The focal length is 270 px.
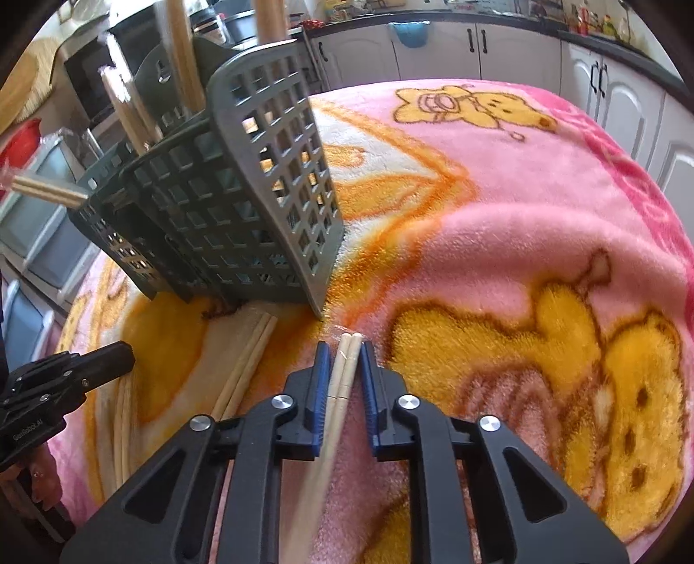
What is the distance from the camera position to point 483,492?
1.86 inches

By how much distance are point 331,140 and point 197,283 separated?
199mm

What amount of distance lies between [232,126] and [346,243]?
10.7 cm

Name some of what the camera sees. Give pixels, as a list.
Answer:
- blue cloth [410,32]

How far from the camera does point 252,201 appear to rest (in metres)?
0.08

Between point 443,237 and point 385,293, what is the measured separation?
4.4 cm

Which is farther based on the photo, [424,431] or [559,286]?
[559,286]

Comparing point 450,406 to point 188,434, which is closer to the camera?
point 188,434

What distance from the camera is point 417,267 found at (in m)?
0.14

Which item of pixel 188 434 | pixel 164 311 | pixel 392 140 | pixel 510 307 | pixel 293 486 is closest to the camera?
pixel 188 434

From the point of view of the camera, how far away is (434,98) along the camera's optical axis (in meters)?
0.28

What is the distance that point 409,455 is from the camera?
6.6cm

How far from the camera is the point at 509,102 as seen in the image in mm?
247

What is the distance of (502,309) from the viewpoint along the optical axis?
11.3 cm

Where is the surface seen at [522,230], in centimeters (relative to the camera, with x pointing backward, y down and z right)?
(-12.2, -3.1, 9.9)

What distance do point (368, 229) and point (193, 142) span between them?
0.381 ft

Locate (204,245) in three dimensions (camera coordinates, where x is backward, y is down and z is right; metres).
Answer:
(-0.112, -0.019, -0.066)

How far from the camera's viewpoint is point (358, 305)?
0.14 metres
